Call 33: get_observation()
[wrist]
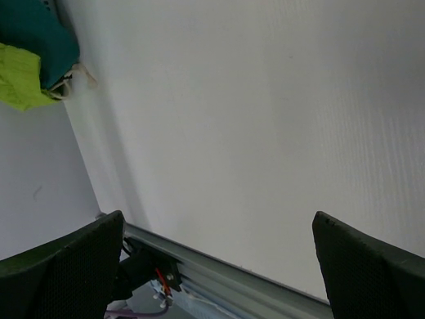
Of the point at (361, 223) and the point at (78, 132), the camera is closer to the point at (361, 223).
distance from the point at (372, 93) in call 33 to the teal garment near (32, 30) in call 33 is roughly 21.1 inches
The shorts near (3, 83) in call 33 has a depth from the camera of 25.2 inches.
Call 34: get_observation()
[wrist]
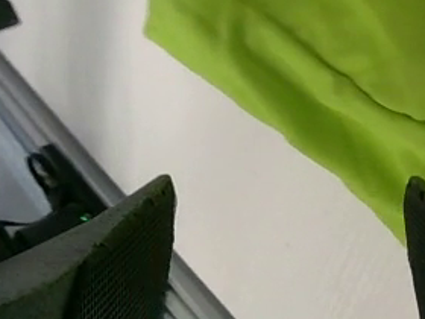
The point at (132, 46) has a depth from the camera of 16.8 inches.
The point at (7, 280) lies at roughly 3.2 inches from the camera.
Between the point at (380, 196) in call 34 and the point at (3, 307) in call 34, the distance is 8.2 inches.
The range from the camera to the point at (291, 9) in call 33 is 10.3 inches.
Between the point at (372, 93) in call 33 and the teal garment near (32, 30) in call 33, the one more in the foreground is the point at (372, 93) in call 33.
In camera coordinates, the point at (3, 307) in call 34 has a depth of 2.7 inches.
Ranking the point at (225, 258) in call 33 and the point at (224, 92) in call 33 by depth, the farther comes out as the point at (225, 258) in call 33.
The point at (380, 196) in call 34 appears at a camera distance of 10.0 inches.
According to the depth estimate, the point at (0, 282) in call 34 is 3.2 inches from the camera.
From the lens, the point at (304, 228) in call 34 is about 13.6 inches away.
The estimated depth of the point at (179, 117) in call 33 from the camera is 16.8 inches.
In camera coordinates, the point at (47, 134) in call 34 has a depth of 23.1 inches.
